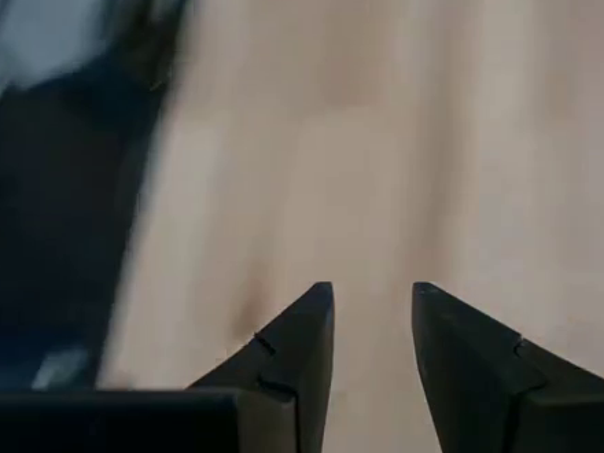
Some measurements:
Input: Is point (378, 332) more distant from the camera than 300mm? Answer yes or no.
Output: no
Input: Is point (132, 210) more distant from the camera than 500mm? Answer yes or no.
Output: no
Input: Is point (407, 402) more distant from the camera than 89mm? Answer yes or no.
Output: yes
